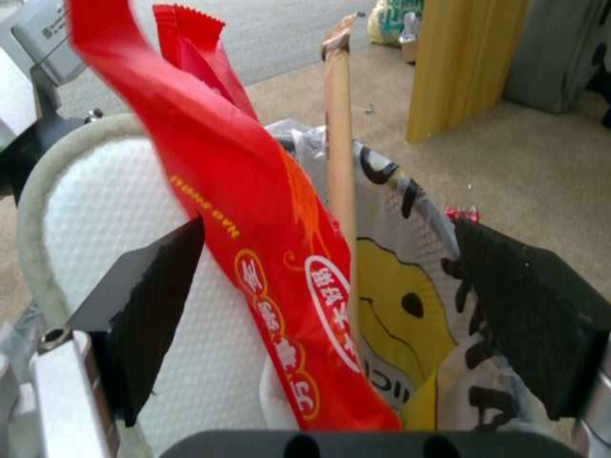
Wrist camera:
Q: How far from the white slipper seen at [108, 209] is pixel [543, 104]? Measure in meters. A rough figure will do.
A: They're about 1.11 meters apart.
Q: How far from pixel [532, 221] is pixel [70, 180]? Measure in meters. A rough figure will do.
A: They're about 0.74 meters apart.
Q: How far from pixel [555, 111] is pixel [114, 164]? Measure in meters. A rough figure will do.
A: They're about 1.12 meters apart.
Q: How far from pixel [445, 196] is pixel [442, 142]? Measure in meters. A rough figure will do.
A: They're about 0.19 meters apart.
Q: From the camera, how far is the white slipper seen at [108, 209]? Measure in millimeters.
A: About 120 millimeters from the camera.
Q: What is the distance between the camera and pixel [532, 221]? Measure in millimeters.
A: 618 millimeters.
